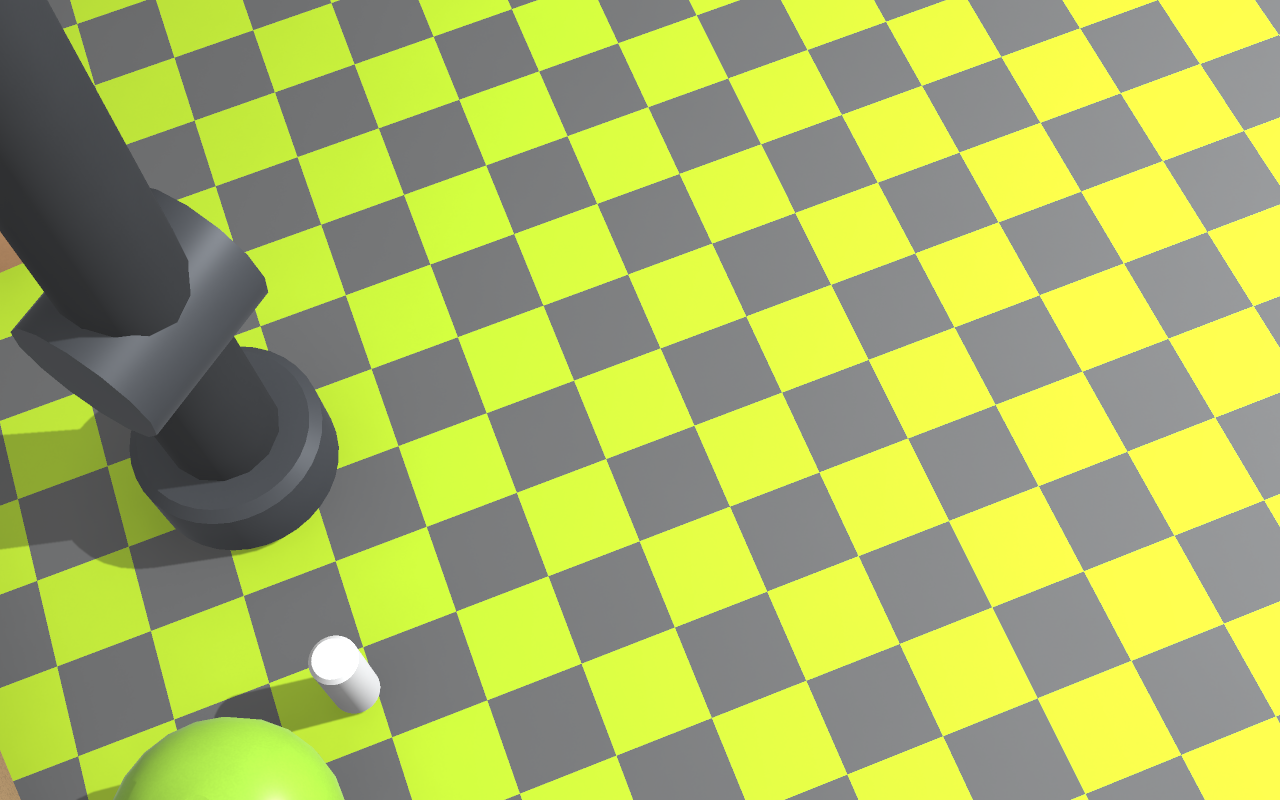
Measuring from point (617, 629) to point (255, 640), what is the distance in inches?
5.36

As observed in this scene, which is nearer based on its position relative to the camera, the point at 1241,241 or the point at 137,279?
the point at 137,279

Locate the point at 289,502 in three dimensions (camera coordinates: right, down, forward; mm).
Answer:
(-130, 38, 655)

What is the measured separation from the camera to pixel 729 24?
0.77 meters

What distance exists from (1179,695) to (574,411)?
0.814 ft

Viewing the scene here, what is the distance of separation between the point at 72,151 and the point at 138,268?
63 millimetres

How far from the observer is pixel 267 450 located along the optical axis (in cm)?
65.1

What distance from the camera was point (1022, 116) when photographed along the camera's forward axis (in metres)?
0.73

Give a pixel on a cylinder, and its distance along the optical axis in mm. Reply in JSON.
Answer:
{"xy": [344, 674], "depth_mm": 610}

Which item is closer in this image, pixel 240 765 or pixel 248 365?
pixel 240 765

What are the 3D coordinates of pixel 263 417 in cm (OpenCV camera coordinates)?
(-13.7, 0.6, 64.0)

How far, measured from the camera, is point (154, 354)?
552mm

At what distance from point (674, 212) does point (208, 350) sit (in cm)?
22.8

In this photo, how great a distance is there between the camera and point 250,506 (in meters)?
0.65

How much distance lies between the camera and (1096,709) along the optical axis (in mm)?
623

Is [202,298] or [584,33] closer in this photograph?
[202,298]

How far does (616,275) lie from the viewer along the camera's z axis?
0.72m

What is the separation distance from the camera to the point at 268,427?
647 millimetres
